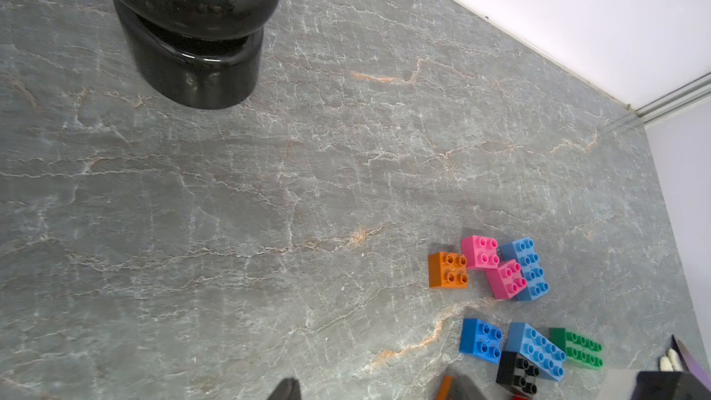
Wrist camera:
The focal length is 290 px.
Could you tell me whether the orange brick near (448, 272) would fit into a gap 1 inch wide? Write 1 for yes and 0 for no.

0

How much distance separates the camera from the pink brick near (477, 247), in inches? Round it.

12 inches.

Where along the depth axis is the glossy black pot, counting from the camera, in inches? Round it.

The glossy black pot sits about 6 inches away.

